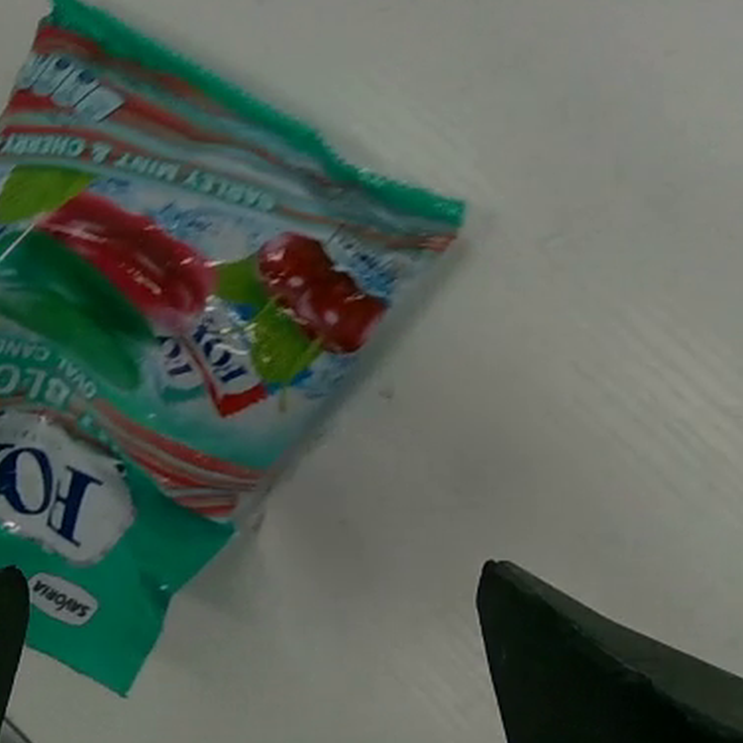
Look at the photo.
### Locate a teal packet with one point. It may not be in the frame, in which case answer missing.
column 113, row 351

